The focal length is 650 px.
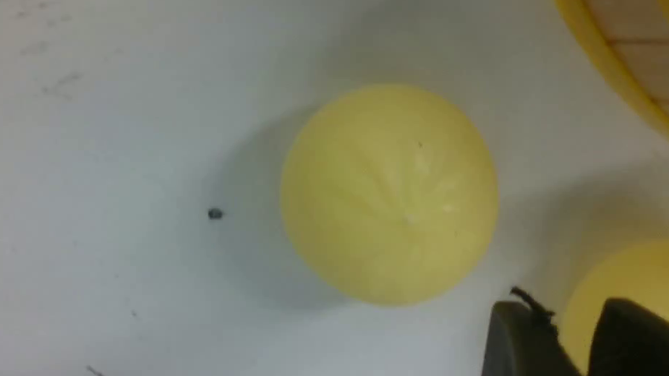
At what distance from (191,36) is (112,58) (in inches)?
0.89

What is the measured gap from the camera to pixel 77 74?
0.585ft

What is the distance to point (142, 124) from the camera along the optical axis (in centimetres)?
18.2

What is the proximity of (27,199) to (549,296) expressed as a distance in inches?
6.07

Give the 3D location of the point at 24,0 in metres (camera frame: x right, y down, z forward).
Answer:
(-0.084, -0.051, 0.174)

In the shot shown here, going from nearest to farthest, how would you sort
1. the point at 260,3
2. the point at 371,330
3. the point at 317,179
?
the point at 317,179 → the point at 260,3 → the point at 371,330

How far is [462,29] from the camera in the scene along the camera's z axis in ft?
0.584

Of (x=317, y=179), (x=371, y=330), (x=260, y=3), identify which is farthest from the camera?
(x=371, y=330)

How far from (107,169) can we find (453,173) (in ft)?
0.320

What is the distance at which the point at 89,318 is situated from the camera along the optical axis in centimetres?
19.4

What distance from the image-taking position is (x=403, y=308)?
194 millimetres

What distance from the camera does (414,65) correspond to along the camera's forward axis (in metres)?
0.180

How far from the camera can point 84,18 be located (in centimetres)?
17.5

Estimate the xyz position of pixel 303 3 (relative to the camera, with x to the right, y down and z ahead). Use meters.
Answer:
(-0.008, -0.050, 0.176)

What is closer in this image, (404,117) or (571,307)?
(404,117)

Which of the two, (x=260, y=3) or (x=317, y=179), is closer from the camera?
(x=317, y=179)

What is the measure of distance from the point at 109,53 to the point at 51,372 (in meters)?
0.099

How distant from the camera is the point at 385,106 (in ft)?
0.520

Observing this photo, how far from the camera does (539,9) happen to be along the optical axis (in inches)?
7.00

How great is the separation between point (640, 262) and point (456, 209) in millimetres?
53

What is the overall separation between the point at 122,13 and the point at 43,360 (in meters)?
0.107

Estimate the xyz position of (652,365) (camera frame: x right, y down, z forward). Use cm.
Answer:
(4.6, 2.6, 9.7)
